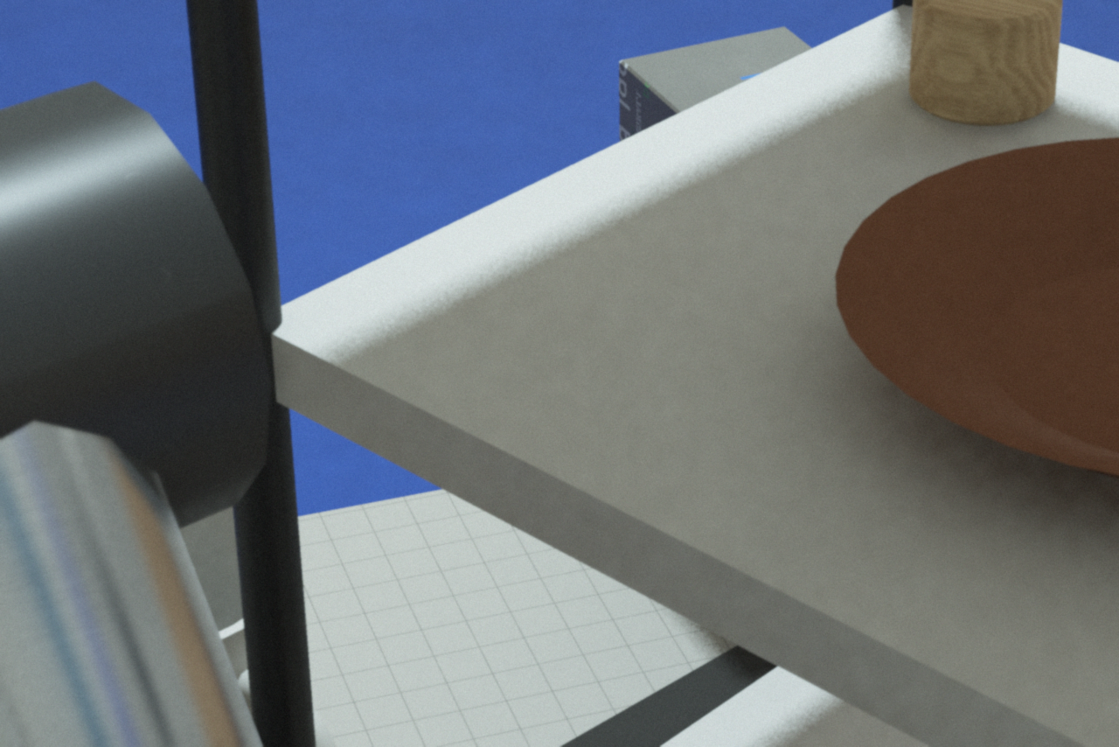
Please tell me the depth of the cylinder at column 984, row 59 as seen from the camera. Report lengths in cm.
~70.2 centimetres.
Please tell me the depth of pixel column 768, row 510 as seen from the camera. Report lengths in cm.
~56.7 centimetres.
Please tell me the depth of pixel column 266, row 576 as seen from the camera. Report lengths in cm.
~66.2 centimetres.
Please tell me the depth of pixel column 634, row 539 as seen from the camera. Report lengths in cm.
~56.9 centimetres.
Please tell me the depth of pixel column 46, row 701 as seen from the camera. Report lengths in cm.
~39.2 centimetres.
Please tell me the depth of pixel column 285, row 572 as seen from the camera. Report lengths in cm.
~66.3 centimetres.
